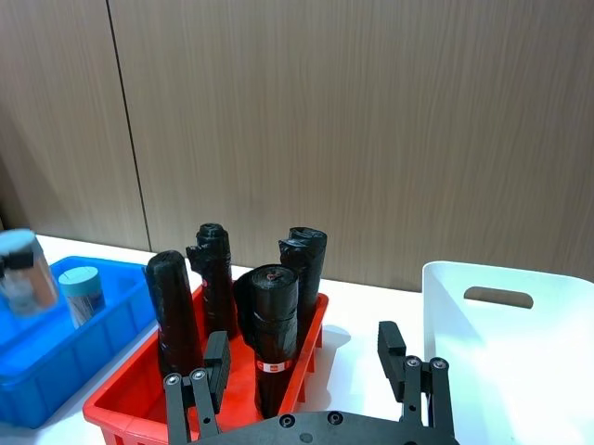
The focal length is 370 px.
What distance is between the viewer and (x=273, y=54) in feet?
1.803

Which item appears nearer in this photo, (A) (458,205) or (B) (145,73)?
(A) (458,205)

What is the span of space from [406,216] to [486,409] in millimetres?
281

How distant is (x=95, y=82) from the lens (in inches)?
25.91

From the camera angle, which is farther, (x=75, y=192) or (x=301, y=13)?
(x=75, y=192)

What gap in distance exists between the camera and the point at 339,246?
62.8cm

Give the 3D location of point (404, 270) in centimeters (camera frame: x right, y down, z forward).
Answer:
(18.1, 7.9, 60.8)

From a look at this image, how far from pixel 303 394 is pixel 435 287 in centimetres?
21.2

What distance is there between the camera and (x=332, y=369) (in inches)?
17.86

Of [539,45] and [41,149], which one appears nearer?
[539,45]

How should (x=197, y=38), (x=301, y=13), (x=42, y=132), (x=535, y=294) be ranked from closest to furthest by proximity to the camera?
(x=535, y=294), (x=301, y=13), (x=197, y=38), (x=42, y=132)

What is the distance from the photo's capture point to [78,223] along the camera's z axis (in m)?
0.798

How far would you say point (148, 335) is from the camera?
20.27 inches

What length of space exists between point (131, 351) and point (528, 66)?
63.1cm

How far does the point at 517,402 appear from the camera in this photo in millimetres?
398

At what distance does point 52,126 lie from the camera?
2.368 feet

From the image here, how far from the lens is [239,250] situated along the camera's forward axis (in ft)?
2.280

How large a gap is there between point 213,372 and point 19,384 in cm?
32.0

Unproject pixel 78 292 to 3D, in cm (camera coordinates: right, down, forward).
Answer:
(-29.3, 9.4, 48.9)

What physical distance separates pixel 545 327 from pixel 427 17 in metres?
0.419

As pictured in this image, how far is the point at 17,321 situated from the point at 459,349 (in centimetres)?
60.6

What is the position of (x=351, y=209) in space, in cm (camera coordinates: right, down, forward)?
(9.1, -2.3, 59.8)

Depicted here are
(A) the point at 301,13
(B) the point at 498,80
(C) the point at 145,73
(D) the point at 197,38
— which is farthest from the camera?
(C) the point at 145,73
